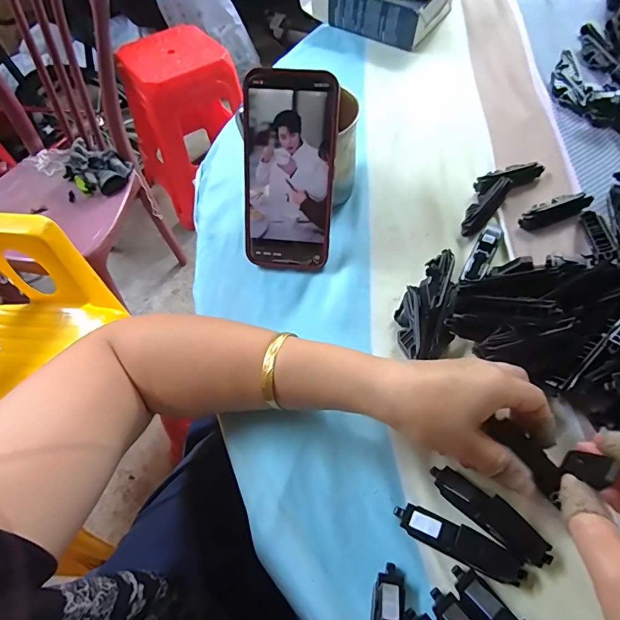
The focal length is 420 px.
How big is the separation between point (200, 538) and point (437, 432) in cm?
24.3

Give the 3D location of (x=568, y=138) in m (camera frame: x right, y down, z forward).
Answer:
(0.305, -0.202, 0.499)

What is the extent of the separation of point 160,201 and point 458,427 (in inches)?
66.16

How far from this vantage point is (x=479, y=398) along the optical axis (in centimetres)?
24.9

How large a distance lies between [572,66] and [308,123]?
0.43 meters

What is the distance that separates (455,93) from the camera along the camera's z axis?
539 millimetres

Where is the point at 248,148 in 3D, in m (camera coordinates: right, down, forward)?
(-0.052, -0.137, 0.361)

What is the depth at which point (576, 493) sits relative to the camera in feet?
0.74

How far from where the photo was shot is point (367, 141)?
1.585 feet

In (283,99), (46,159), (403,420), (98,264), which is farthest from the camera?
(46,159)

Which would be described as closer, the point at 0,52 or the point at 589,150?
the point at 589,150

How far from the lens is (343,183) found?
421mm

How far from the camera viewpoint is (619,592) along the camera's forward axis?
0.634ft

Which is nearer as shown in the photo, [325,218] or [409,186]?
[325,218]

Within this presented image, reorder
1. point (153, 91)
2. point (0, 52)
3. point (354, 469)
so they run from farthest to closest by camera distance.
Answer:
1. point (0, 52)
2. point (153, 91)
3. point (354, 469)

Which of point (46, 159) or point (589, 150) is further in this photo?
point (46, 159)

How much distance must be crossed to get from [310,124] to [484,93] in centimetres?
32.5

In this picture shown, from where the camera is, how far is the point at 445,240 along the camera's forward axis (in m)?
0.41

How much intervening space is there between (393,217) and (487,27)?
1.387 ft

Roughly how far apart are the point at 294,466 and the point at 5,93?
4.241ft

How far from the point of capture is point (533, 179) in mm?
448

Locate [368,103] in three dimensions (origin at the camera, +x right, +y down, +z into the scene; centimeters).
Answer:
(7.2, -25.2, 52.0)

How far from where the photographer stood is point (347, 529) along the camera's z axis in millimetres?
279
